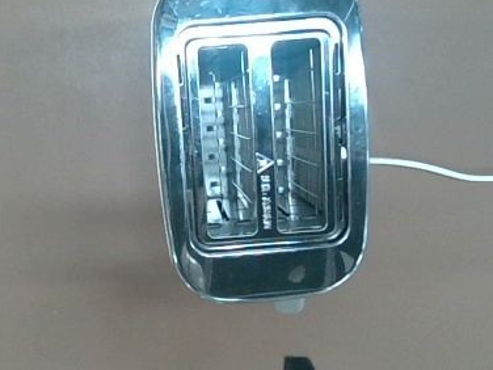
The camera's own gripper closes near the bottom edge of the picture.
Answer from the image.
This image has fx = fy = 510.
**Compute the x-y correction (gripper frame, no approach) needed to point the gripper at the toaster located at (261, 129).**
right 7.8 centimeters / up 7.5 centimeters

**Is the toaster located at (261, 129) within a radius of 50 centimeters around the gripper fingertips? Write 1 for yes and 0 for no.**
1

